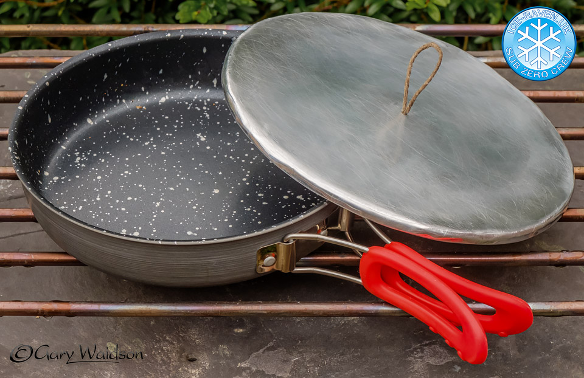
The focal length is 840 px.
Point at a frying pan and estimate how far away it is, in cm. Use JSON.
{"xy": [202, 183], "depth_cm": 53.8}
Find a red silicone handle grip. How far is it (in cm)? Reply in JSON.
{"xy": [448, 303], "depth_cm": 39.2}
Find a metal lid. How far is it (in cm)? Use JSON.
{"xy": [387, 149], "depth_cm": 43.3}
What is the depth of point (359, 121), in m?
0.444
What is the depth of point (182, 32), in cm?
59.0
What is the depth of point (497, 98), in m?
0.493
